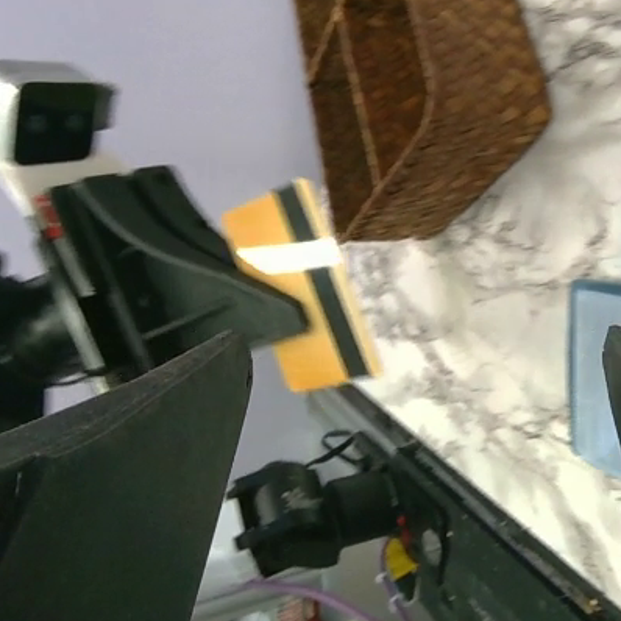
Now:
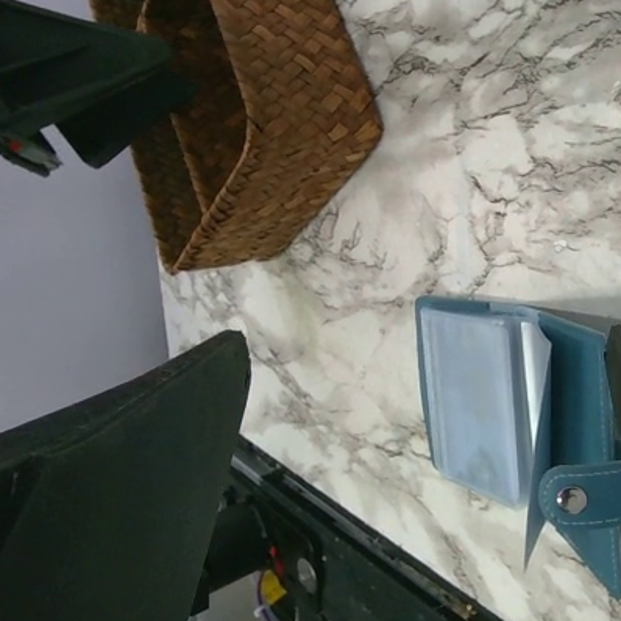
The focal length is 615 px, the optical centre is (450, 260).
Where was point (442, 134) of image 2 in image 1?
[613, 119]
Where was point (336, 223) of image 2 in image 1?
[496, 206]
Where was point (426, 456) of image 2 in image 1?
[566, 440]
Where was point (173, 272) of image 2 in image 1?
[343, 241]
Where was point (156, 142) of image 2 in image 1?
[335, 123]
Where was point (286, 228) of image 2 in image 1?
[448, 207]
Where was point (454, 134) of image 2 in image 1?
out of view
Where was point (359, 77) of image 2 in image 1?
[533, 63]
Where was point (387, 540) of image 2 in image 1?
[515, 523]
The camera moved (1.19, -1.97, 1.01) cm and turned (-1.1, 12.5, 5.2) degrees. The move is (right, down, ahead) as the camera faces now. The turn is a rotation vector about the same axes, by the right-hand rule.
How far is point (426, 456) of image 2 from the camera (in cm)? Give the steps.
Same point in image 1: (566, 440)
Lens distortion: small
With the camera's turn undone = (566, 440) rotated by (1.1, -12.5, -5.2) degrees = (445, 419)
Disparity in y = 419 - 456 = -37 px
Pixels from centre = 419 - 260 = 159 px
Depth = (focal length * move down - pixels from centre * move ahead) / disparity = (615 * (-1.97) - 159 * 1.01) / (-37) = (-1211.55 - 160.59) / (-37) = -1372.14 / (-37) = 37.1 cm
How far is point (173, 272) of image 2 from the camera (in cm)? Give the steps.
Same point in image 1: (343, 241)
Lens distortion: small
With the camera's turn undone = (343, 241) rotated by (1.1, -12.5, -5.2) degrees = (195, 244)
Disparity in y = 244 - 272 = -28 px
Pixels from centre = 244 - 260 = -16 px
Depth = (focal length * move down - pixels from centre * move ahead) / disparity = (615 * (-1.97) - (-16) * 1.01) / (-28) = (-1211.55 - (-16.16)) / (-28) = -1195.39 / (-28) = 42.7 cm
